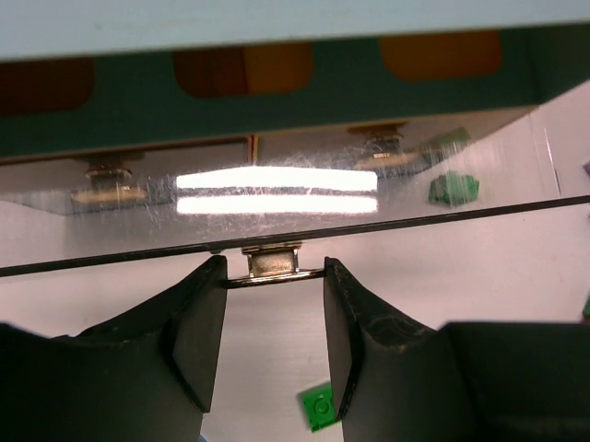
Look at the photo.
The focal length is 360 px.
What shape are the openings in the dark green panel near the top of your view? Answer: They look like rectangles with rounded corners.
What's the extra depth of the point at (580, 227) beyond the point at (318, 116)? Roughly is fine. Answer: 185 mm
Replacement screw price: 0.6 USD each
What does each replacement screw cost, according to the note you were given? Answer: 0.6 USD
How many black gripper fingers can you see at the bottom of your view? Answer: Two
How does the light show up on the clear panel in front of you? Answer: It makes two bright white horizontal streaks of glare on the panel.
